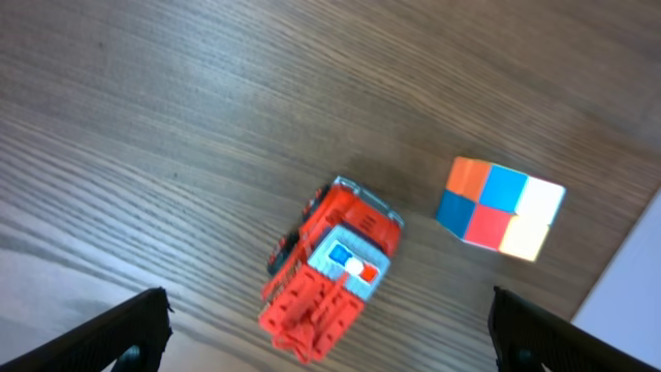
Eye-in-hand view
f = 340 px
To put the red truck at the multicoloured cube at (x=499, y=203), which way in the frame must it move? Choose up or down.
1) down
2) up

2

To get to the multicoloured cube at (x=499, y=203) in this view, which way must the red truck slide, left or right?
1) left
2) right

2

